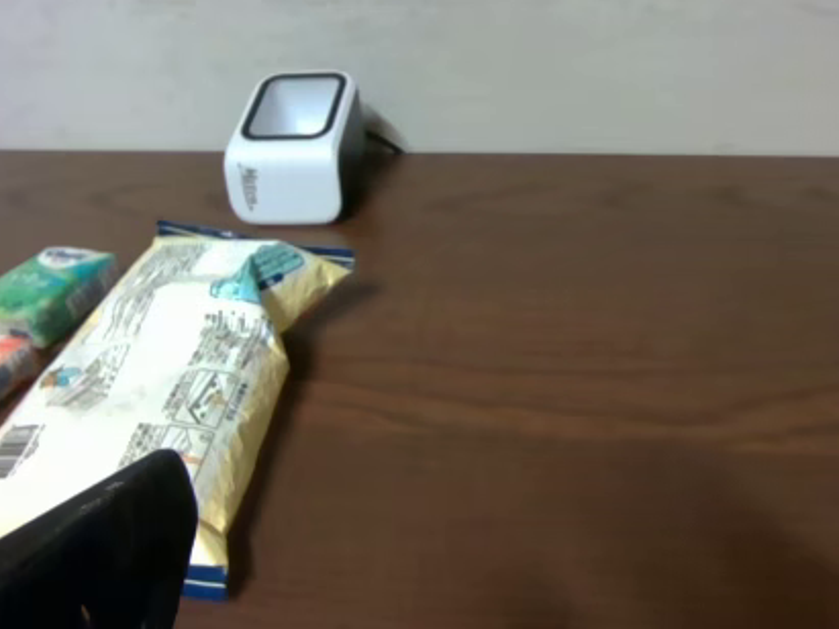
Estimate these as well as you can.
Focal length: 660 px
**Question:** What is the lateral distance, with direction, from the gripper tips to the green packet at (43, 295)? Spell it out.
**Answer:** twenty-eight centimetres left

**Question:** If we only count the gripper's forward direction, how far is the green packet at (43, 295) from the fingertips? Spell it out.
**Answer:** twenty-seven centimetres

